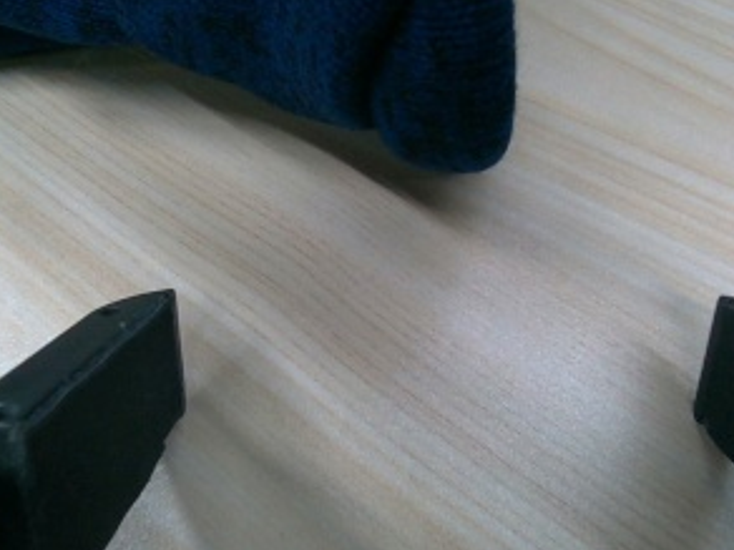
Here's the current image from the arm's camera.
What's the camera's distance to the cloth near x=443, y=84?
4 inches
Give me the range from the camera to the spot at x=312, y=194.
5 inches
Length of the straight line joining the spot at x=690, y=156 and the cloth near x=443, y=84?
3 inches
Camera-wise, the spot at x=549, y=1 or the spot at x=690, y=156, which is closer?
The spot at x=690, y=156
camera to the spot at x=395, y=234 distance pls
5 inches
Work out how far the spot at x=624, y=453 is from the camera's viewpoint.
4 inches
